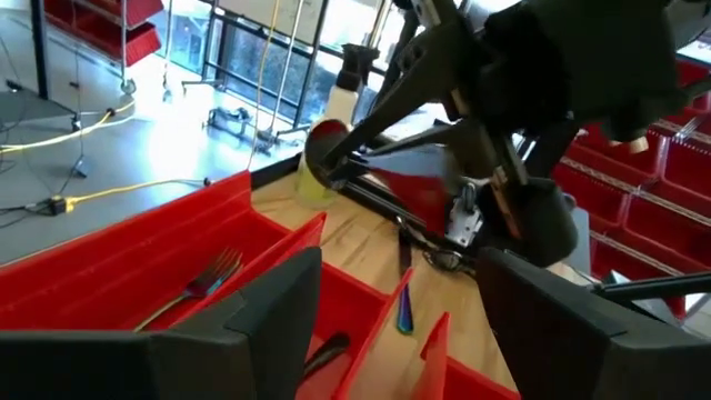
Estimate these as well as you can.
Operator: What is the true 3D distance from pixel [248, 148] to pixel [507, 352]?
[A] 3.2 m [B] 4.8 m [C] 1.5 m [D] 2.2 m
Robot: [A] 3.2 m
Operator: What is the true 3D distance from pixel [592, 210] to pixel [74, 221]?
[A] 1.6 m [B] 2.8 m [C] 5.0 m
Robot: [B] 2.8 m
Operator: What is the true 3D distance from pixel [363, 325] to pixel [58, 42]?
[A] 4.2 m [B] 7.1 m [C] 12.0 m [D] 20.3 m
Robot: [A] 4.2 m
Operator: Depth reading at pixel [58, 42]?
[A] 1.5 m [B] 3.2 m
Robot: [B] 3.2 m
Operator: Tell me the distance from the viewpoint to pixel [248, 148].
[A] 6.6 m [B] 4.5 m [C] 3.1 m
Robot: [C] 3.1 m
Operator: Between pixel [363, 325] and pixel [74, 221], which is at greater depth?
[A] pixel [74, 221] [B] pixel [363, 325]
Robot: [A] pixel [74, 221]
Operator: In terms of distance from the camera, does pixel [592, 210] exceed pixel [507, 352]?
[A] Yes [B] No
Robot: [A] Yes
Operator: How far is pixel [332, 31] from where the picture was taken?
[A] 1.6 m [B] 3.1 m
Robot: [B] 3.1 m
